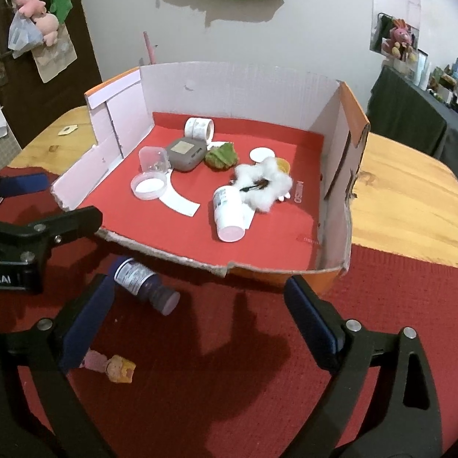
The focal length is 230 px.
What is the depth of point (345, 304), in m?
0.149
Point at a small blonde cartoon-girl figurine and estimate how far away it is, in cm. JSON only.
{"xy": [118, 368], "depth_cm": 12.6}
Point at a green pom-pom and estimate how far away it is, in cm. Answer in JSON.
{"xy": [222, 157], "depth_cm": 24.9}
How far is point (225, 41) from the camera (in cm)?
97.3
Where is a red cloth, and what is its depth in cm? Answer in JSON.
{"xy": [228, 380], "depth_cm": 12.8}
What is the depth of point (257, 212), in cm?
21.5
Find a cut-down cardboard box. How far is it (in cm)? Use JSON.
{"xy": [308, 117], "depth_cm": 24.0}
